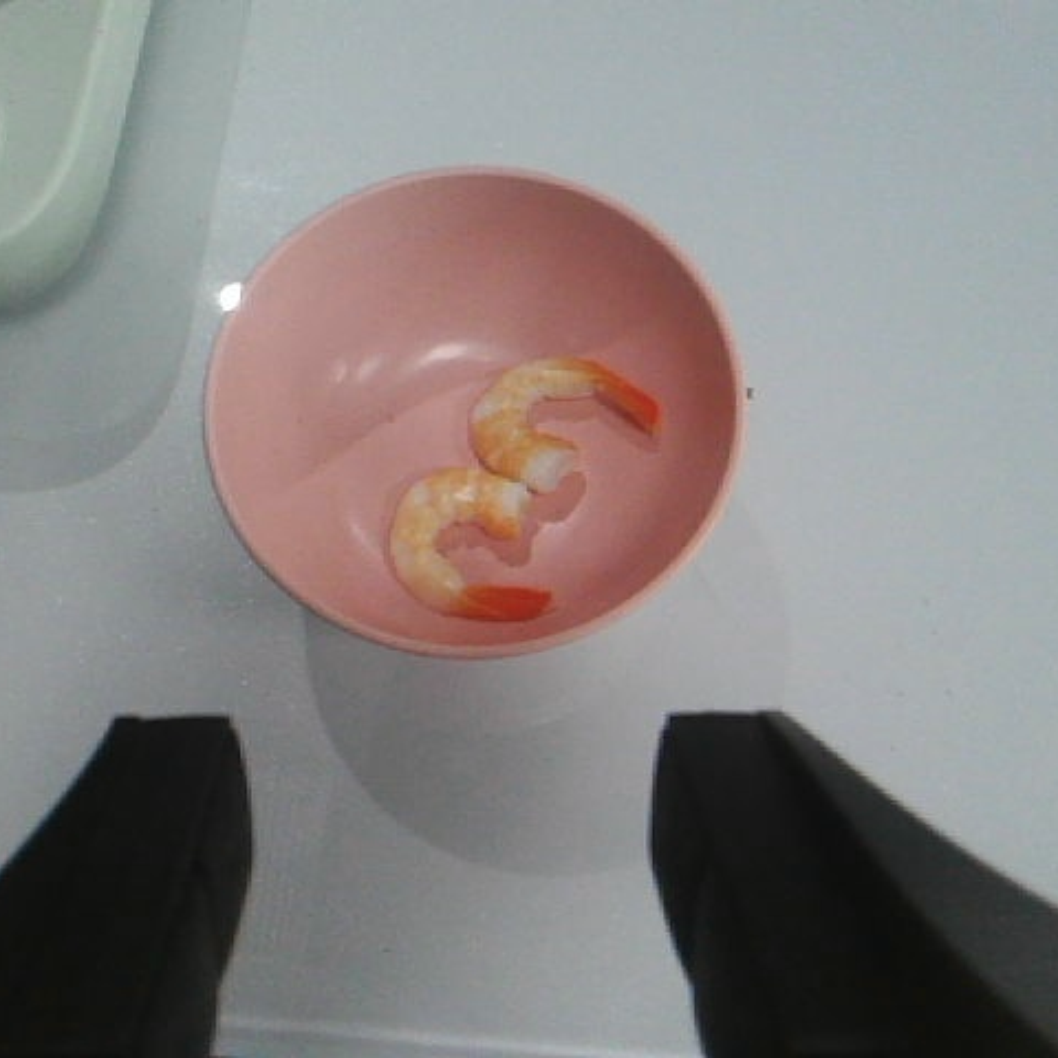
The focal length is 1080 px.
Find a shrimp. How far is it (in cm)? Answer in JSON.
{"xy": [463, 494], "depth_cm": 31.3}
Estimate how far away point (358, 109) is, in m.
0.39
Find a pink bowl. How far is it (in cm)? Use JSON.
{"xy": [435, 281], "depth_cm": 32.0}
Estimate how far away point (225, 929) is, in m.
0.10
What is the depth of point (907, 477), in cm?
32.6
